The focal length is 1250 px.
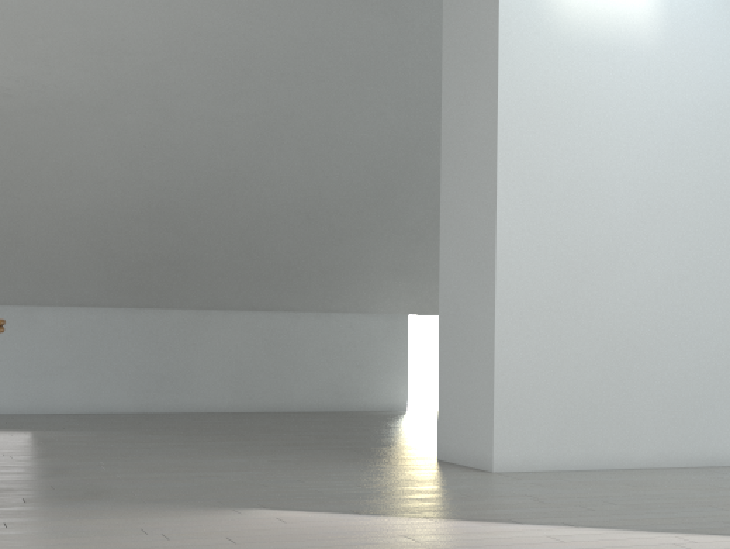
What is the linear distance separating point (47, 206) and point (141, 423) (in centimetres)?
181

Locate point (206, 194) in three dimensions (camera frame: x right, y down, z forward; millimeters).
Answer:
(-1249, -621, 9832)

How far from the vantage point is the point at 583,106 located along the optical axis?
656 cm

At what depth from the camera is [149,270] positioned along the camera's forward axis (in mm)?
10424

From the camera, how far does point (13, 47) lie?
8.33m

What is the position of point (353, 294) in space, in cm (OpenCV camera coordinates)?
(-10, 19, 1126)

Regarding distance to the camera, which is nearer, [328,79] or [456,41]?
[456,41]

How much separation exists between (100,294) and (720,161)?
18.5ft

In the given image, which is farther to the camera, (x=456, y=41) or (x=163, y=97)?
(x=163, y=97)

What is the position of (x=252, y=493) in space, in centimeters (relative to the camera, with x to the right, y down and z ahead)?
(-48, 94, 529)

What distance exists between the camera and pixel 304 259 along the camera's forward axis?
10.7 metres

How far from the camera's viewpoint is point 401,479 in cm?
591

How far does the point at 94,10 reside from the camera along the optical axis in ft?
27.0

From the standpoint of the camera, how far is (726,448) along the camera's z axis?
6.78 meters

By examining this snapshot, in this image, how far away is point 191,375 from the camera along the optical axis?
10929 mm

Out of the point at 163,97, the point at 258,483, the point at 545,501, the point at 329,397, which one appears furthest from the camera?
the point at 329,397

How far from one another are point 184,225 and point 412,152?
1.92m

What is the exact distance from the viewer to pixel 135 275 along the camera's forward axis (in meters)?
10.4

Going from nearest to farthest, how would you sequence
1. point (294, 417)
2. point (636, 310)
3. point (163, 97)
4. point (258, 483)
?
point (258, 483)
point (636, 310)
point (163, 97)
point (294, 417)

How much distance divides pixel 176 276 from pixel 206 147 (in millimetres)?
1549

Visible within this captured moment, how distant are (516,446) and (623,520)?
1.70 m

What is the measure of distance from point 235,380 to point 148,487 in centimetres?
562

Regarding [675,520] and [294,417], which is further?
[294,417]
